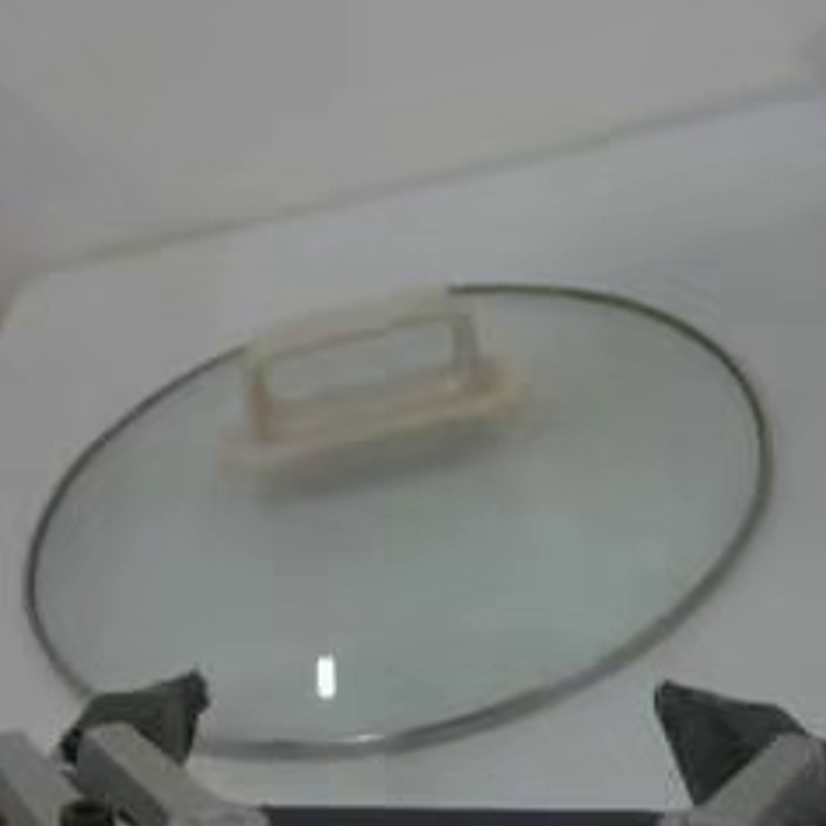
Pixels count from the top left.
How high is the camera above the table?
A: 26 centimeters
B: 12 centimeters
A
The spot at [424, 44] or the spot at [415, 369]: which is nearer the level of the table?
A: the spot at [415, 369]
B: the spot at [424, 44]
A
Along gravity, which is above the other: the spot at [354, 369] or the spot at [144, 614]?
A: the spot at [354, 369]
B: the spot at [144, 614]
A
